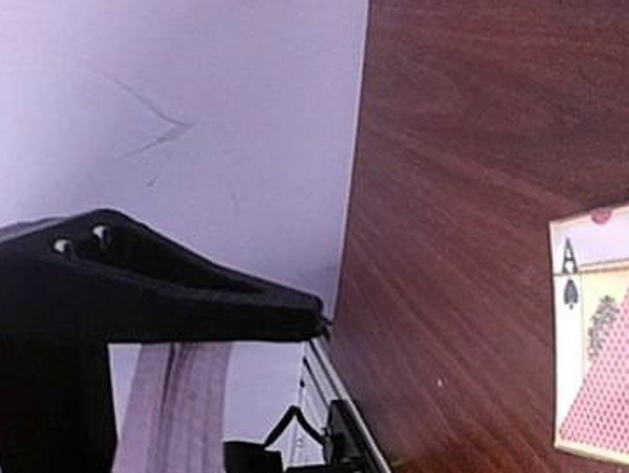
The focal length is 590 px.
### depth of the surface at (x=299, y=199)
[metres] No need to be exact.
~0.57 m.

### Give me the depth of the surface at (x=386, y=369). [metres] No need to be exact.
~0.44 m.

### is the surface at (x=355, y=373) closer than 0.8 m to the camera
Yep.

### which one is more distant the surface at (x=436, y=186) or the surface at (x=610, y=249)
The surface at (x=436, y=186).

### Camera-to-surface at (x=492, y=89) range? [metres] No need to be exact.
~0.30 m.

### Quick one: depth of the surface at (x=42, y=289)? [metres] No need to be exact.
~0.12 m.

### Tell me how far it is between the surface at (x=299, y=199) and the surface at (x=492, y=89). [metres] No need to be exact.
~0.29 m.

